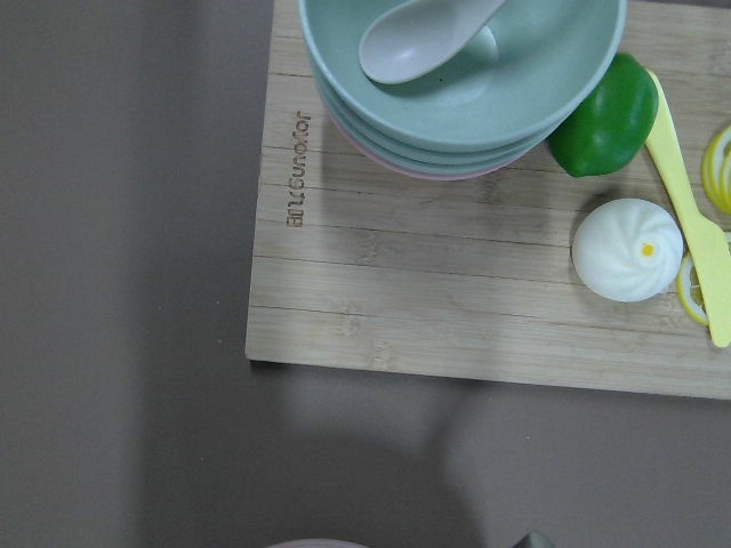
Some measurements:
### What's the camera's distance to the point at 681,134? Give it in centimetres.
Roughly 32.2 cm.

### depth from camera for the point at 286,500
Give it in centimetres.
Roughly 34.1 cm.

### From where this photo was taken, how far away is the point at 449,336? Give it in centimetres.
Roughly 32.4 cm.

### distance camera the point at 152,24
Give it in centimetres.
Roughly 33.6 cm.

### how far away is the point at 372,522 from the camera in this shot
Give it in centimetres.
Roughly 34.0 cm.

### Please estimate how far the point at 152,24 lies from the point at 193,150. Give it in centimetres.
Roughly 8.4 cm.

